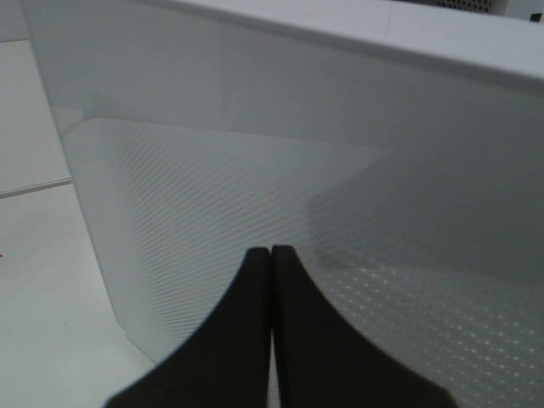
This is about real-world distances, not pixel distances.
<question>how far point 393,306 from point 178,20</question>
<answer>roughly 0.104 metres</answer>
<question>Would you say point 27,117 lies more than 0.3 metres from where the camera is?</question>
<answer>yes</answer>
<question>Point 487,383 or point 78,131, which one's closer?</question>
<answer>point 487,383</answer>
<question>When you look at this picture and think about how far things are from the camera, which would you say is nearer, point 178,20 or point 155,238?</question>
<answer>point 178,20</answer>
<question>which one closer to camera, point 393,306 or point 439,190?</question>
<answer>point 439,190</answer>
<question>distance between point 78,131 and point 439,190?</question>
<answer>roughly 0.171 metres</answer>
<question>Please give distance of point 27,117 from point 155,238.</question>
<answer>roughly 0.533 metres</answer>
